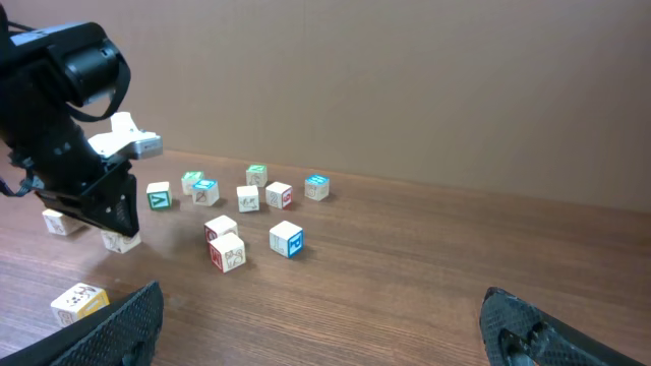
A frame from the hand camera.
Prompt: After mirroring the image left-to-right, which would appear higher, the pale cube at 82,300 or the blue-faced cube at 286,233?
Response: the blue-faced cube

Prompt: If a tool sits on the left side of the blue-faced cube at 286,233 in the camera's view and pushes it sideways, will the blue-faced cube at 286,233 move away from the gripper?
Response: no

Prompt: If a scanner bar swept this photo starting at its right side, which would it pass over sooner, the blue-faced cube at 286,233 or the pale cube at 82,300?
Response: the blue-faced cube

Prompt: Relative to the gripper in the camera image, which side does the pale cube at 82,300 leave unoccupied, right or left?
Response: right

